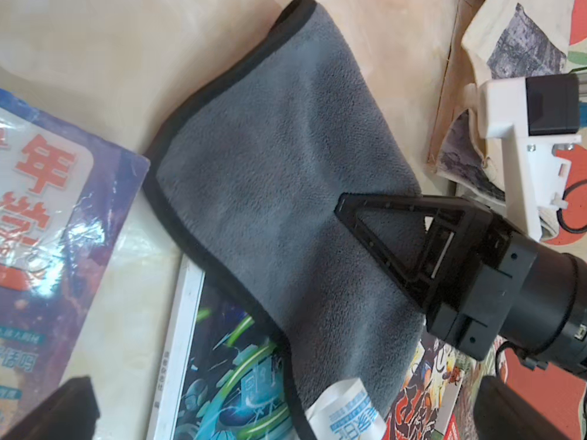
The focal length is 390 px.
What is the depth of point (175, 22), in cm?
20.0
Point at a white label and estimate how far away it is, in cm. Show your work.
Position in the image: (343, 424)
Opposite edges: (316, 439), (373, 406)
Span in the image = sqrt((373 - 316)^2 + (439 - 406)^2) = 66 px
Real span ≈ 3.9 cm
Depth = focal length * real span / span in the image = 390 * 3.9 / 66 = 23.0 cm
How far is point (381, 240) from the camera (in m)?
0.240
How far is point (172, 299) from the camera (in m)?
0.204
